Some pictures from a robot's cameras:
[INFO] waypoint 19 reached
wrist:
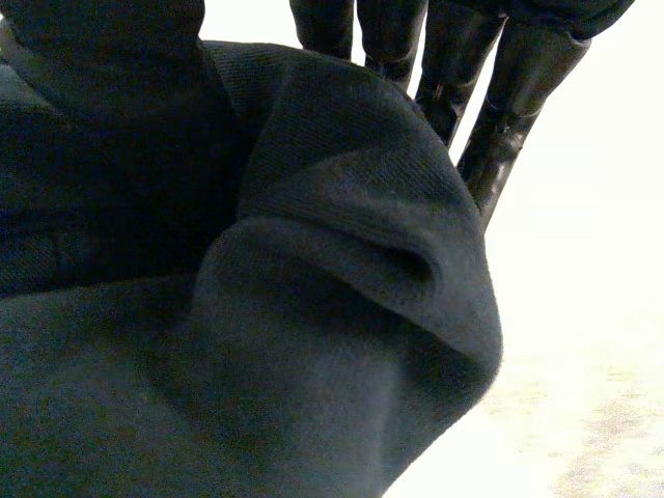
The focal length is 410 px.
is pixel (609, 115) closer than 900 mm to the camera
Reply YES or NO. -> YES
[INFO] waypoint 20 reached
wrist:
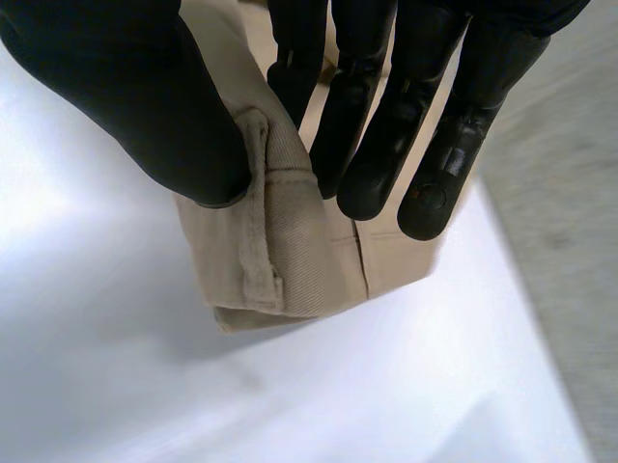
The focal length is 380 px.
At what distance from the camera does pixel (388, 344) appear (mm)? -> 345
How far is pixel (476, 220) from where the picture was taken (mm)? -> 566
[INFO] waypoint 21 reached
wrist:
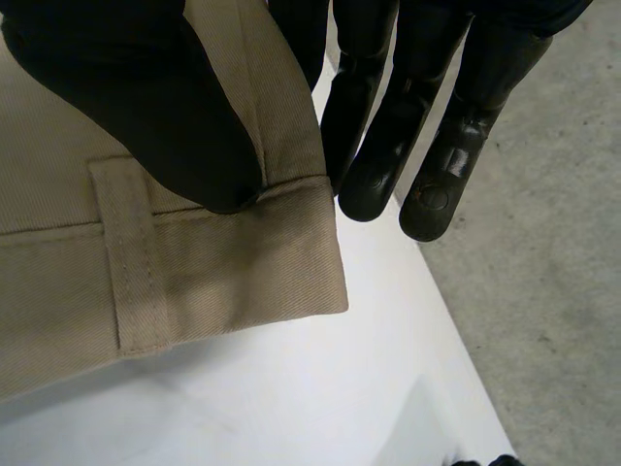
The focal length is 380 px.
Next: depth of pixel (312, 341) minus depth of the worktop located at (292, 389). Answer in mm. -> 38
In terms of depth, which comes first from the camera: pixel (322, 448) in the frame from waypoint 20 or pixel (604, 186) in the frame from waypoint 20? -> pixel (322, 448) in the frame from waypoint 20
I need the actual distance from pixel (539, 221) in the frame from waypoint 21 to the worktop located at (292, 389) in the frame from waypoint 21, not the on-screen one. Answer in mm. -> 450
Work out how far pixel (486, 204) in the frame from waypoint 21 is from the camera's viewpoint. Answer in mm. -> 559
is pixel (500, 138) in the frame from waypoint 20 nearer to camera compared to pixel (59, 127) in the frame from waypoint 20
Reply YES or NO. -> NO
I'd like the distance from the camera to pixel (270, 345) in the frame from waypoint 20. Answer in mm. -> 270
